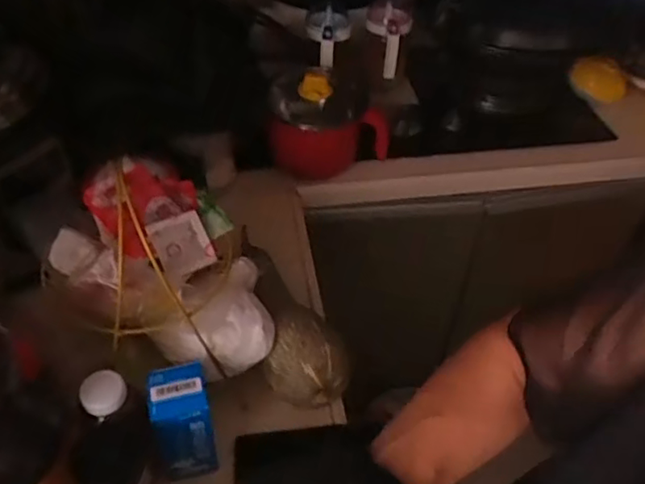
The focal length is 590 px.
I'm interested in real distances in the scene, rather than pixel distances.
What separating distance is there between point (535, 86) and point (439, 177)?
27.8 centimetres

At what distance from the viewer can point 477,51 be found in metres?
1.039

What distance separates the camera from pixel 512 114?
1.167 m

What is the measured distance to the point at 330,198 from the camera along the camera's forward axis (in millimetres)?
1023

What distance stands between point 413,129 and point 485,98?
173 mm

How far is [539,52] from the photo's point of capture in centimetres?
104.4

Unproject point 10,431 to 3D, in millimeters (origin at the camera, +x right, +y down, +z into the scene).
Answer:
(-243, 148, 461)

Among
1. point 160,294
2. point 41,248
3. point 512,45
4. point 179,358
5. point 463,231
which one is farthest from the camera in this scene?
point 463,231

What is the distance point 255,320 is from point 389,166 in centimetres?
49.3

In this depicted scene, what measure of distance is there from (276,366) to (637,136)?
86.2cm

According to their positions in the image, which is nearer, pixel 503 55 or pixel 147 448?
pixel 147 448

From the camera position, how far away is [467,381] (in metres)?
0.369

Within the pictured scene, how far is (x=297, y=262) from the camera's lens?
1.006 m

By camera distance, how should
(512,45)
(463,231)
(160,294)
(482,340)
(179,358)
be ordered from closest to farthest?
(482,340)
(160,294)
(179,358)
(512,45)
(463,231)

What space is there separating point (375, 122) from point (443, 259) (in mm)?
367

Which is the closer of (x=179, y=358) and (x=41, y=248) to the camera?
(x=179, y=358)

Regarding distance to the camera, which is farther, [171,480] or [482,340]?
[171,480]

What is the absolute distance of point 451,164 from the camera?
105.5 cm

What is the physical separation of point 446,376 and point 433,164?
0.723 metres

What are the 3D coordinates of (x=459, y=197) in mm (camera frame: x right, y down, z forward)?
(249, -81, 1069)

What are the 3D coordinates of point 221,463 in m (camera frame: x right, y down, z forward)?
(-0.113, 0.247, 0.661)

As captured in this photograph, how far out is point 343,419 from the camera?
0.690m

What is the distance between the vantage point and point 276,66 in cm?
100.1
